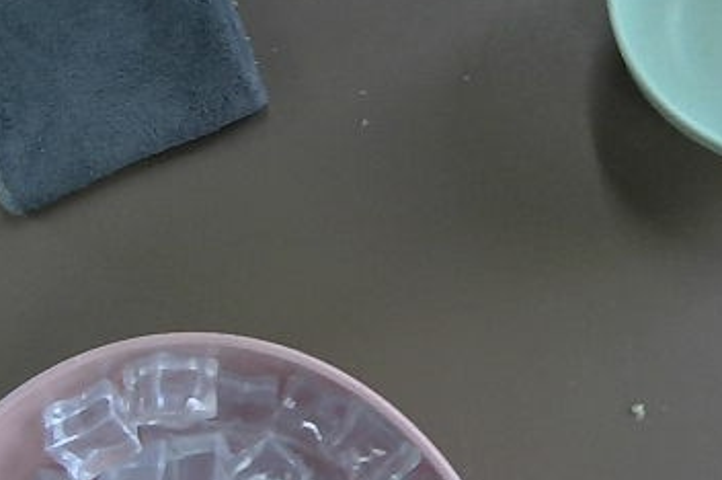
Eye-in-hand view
Prompt: Quick check: is the ice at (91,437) too wide for fingers that open to 4cm?
Options: No | Yes
Response: No

Prompt: Give the horizontal direction the ice has to move in to be centred in the image.
Options: left | right
Response: right

